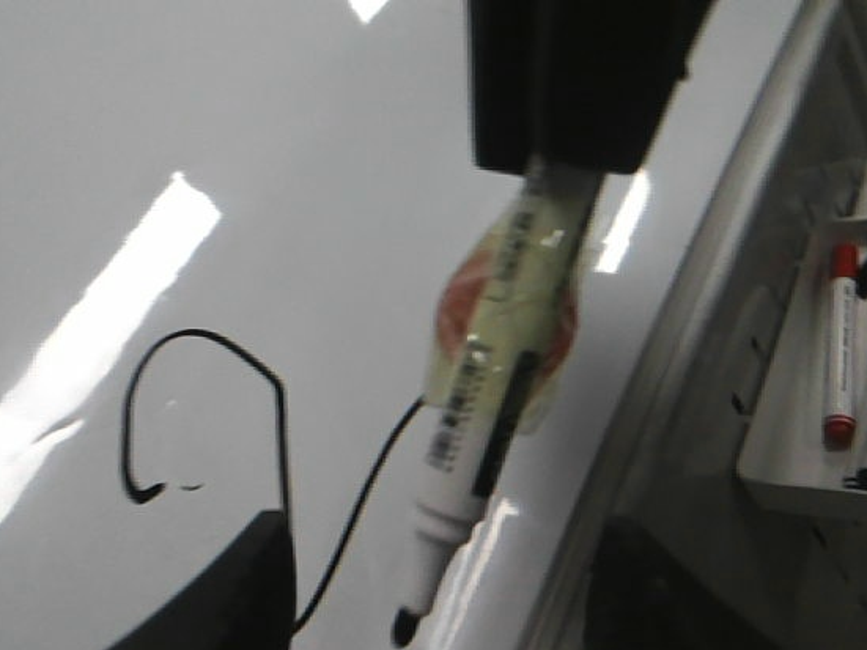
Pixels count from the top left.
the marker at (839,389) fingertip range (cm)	35.9
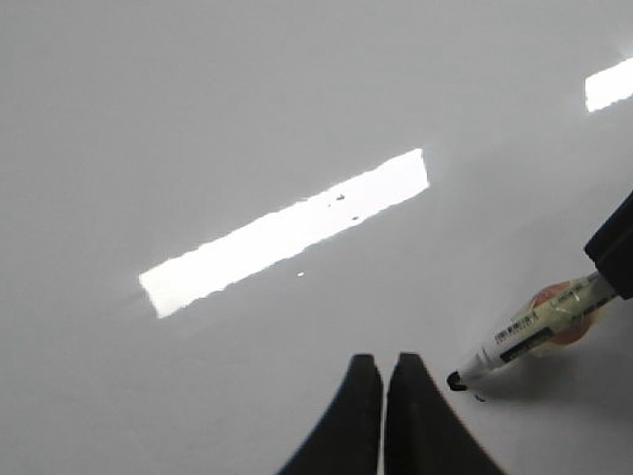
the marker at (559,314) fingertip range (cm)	17.2
